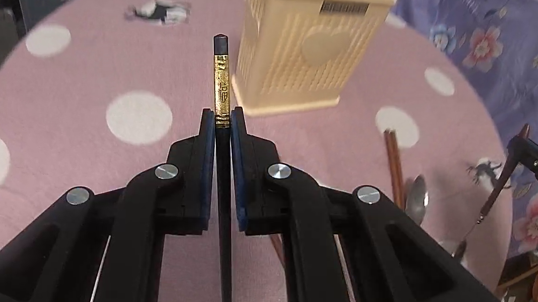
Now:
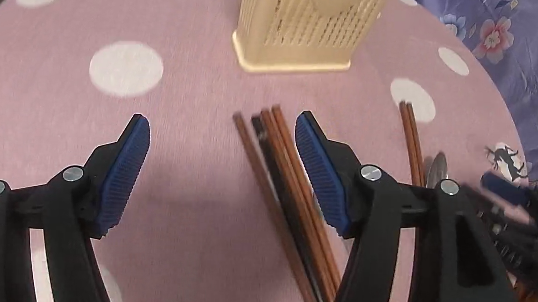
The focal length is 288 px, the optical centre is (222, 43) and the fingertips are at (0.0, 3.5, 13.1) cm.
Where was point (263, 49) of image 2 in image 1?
[260, 96]
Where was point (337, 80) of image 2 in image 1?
[327, 115]
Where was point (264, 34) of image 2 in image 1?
[261, 83]
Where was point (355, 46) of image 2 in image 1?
[343, 83]
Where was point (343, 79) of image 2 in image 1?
[333, 114]
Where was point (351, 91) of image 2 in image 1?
[340, 125]
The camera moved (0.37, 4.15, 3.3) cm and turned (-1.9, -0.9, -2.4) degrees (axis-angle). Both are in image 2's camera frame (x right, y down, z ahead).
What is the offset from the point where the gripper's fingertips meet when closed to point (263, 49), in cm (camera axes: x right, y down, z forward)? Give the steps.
Match in image 1: (260, 96)
Lens distortion: small
Without the rotation = (260, 96) rotated by (1.9, 0.9, 2.4) degrees = (262, 88)
Disparity in y = 88 − 49 = 39 px
Pixels from centre = 88 − 43 = 45 px
Depth = (focal length × move down − pixels from centre × move ahead) ÷ disparity = (288 × 4.15 − 45 × 3.3) ÷ 39 = (1195.2 − 148.5) ÷ 39 = 1046.7 ÷ 39 = 26.8 cm
Right of the camera = (x − centre x) × depth ÷ focal length = (263 − 222) × 26.8 ÷ 288 = 3.8 cm
Down from the camera = (y − centre y) × depth ÷ focal length = (49 − 43) × 26.8 ÷ 288 = 0.6 cm
From the fingertips = (right, down, depth) − fingertips = (3.8, 0.6, 26.8) − (0.0, 3.5, 13.1) = (3.8, -2.9, 13.7) cm
Between the fingers? no
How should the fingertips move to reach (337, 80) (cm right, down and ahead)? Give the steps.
Match in image 1: (327, 115)
Lens distortion: too large to triangulate
Estimated depth ≈ 29.0 cm
Right of the camera ≈ 12.3 cm
Down from the camera ≈ 4.0 cm
From the fingertips = (right, down, depth) − fingertips = (12.3, 4.0, 29.0) − (0.0, 3.5, 13.1) = (12.3, 0.5, 15.9) cm
Between the fingers? no
